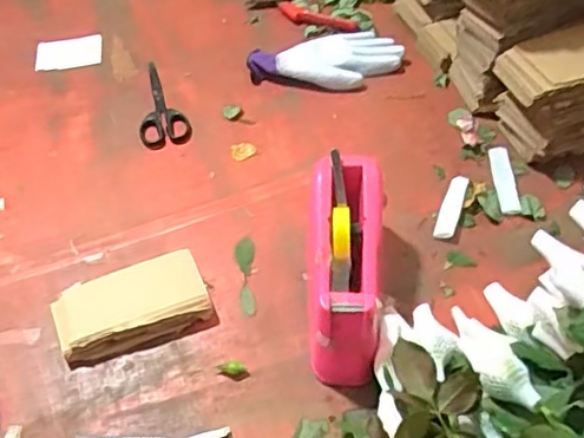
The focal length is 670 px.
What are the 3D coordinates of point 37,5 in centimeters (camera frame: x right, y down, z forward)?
(-40.4, -33.9, 104.6)

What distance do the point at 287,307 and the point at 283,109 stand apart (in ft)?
1.01

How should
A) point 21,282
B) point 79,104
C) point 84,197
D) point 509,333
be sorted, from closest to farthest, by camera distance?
point 509,333 < point 21,282 < point 84,197 < point 79,104

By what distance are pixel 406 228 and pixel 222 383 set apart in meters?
0.27

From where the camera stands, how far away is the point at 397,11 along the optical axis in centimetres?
100.4

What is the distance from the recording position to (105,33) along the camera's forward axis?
0.99 m

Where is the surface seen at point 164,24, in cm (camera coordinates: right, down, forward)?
(-18.9, -28.9, 99.2)

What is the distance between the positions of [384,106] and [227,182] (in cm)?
23.5

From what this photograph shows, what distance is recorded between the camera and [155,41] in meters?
0.97

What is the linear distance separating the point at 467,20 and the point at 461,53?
0.178ft

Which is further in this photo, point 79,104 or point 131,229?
point 79,104

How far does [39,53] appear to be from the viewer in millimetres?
962

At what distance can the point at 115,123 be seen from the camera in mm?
872

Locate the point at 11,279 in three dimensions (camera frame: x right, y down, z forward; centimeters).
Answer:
(-31.1, 6.7, 72.9)

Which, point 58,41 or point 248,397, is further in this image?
point 58,41

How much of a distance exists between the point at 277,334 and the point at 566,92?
0.40m

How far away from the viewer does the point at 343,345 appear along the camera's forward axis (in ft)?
1.97

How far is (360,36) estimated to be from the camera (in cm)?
95.4

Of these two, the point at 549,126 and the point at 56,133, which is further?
the point at 56,133

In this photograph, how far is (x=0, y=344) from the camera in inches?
26.74

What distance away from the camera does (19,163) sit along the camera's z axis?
835mm

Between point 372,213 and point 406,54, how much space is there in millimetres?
350

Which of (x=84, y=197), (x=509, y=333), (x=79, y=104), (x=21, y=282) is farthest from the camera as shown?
(x=79, y=104)
